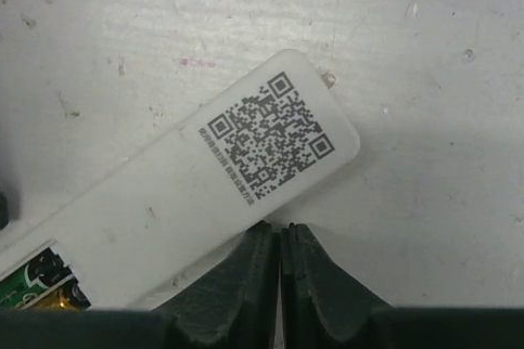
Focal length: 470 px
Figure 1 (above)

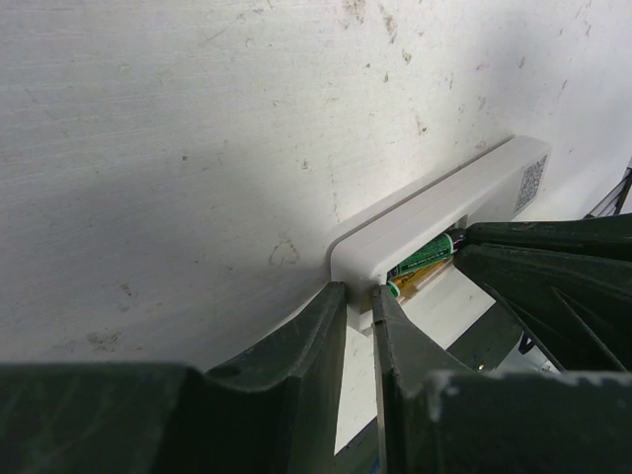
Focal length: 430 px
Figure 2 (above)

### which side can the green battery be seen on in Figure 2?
right

